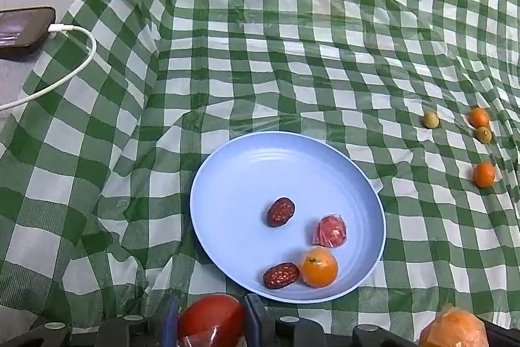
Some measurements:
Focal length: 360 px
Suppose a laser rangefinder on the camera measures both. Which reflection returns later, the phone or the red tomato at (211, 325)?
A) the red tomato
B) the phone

B) the phone

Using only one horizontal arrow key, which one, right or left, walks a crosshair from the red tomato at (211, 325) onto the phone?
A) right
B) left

B) left

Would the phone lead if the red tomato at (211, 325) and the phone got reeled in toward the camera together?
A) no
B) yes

A) no

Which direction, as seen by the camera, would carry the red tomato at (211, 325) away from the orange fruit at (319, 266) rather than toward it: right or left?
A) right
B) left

B) left

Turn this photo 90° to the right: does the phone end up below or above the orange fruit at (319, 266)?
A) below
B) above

B) above

